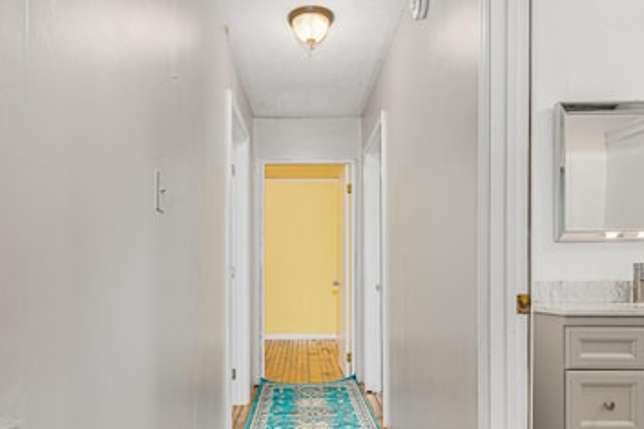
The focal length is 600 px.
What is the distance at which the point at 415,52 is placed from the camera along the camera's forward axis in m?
2.92

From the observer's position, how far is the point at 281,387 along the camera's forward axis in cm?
484

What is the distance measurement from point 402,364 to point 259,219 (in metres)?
2.11

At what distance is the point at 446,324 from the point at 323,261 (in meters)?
6.26

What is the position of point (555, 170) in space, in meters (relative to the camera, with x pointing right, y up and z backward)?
(1.03, 0.19, -2.70)

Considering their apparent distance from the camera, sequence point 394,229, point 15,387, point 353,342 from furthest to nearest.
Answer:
point 353,342 → point 394,229 → point 15,387

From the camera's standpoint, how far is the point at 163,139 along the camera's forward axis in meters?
1.81

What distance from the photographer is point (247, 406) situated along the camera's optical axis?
425cm

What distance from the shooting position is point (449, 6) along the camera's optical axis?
2219 mm

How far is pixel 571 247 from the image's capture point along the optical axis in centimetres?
269

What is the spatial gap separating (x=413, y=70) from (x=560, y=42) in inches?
25.9

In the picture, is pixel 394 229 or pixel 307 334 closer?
pixel 394 229

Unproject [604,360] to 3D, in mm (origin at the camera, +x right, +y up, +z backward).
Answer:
(1010, -525, -2109)

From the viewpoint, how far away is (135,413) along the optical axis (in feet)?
4.72

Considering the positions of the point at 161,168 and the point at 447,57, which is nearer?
the point at 161,168

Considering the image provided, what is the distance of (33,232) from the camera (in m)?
0.92

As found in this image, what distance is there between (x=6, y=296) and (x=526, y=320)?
136 centimetres

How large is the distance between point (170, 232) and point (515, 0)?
122cm

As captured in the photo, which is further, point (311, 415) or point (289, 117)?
point (289, 117)

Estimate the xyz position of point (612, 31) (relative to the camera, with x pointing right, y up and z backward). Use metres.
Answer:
(1.29, 0.80, -2.78)

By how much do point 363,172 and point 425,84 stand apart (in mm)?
2521

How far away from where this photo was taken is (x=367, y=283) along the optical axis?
195 inches

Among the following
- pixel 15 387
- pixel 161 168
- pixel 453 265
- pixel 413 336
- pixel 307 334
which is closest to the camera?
pixel 15 387
